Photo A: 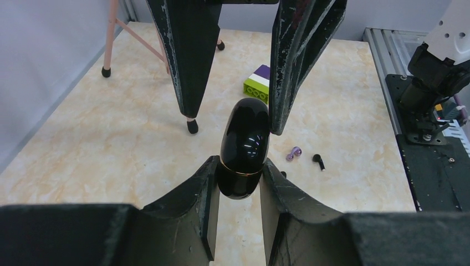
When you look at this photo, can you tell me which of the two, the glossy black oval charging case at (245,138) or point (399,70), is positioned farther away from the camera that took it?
point (399,70)

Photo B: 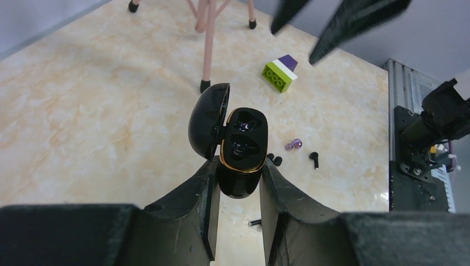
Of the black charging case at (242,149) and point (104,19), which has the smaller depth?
black charging case at (242,149)

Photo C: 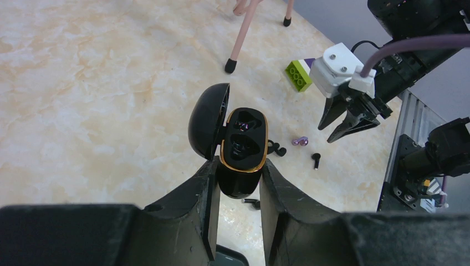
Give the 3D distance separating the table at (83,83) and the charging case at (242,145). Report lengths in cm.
33.7

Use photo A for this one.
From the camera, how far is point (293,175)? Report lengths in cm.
41.5

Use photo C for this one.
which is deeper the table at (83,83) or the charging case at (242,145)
table

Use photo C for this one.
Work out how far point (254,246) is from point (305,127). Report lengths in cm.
25.5

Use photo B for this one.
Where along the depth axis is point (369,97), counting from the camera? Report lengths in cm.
58.6

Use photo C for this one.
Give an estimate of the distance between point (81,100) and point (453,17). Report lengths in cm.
46.0

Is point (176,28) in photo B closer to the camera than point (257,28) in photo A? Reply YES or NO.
YES

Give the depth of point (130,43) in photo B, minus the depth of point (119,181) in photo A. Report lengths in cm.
8.3

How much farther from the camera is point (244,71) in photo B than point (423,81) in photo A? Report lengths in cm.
10.4

